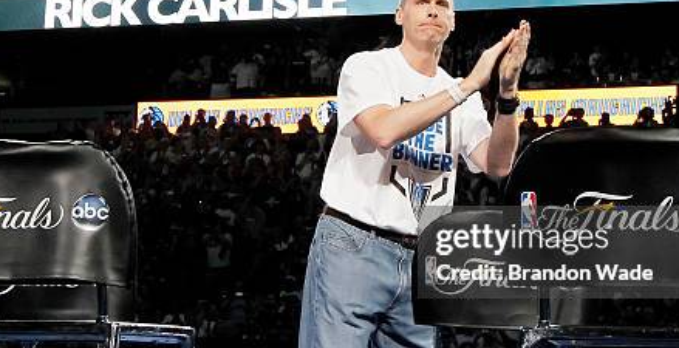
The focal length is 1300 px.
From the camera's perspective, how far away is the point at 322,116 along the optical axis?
17341mm

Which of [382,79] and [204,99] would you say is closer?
[382,79]

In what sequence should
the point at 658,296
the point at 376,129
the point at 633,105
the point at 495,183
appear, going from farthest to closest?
the point at 633,105
the point at 495,183
the point at 376,129
the point at 658,296

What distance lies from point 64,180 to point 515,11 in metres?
14.6

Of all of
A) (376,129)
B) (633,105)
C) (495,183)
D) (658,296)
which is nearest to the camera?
(658,296)

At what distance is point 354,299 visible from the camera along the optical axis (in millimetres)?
3425

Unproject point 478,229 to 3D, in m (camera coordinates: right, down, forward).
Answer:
(0.31, 0.12, 2.86)

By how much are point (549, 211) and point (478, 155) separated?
945mm

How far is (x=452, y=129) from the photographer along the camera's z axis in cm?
365

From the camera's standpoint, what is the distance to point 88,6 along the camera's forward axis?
60.9 ft

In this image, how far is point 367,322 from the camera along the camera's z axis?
3.46m

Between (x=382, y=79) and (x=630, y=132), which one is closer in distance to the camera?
(x=630, y=132)

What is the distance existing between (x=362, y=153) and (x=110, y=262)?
29.0 inches

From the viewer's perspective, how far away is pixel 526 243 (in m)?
2.76

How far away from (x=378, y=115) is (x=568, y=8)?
1407cm

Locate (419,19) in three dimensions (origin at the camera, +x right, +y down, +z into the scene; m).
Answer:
(0.22, -0.42, 3.54)

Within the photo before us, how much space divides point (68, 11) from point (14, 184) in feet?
52.0

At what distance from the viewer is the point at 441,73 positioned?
374cm

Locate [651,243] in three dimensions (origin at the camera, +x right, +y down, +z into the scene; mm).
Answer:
(640, 143, 2662)

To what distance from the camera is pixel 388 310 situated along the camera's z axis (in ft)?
11.6

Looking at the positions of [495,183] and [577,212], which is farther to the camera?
[495,183]

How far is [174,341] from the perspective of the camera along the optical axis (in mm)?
3586

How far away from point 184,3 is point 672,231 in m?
15.9
